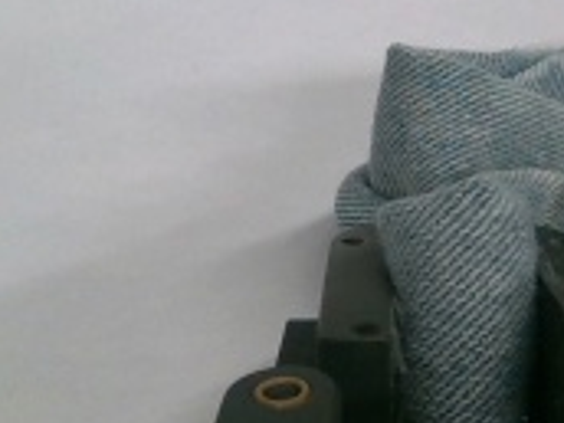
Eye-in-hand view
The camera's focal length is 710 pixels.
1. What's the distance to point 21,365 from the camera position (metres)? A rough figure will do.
0.11 m
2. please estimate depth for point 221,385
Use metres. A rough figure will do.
0.12 m
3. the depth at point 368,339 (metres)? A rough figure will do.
0.08 m
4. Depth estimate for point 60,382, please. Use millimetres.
109 mm
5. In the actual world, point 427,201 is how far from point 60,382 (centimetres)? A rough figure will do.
6 cm
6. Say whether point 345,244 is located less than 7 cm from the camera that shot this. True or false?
false
